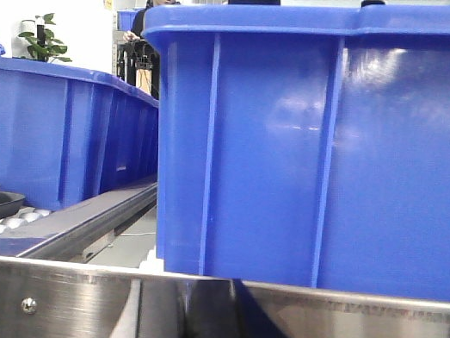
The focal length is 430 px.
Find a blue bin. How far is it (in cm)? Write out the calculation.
Pixel: (62, 135)
Edge pixels: (19, 193), (36, 62)
Apparent span = √((36 - 19)² + (193 - 62)²) = 132 px
Actual span ≈ 16.1 cm
Distance from the camera = focal length × actual span / apparent span = 430 × 16.1 / 132 = 52.4 cm
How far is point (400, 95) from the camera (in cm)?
24.1
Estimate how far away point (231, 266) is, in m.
0.275
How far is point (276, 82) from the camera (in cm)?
25.1
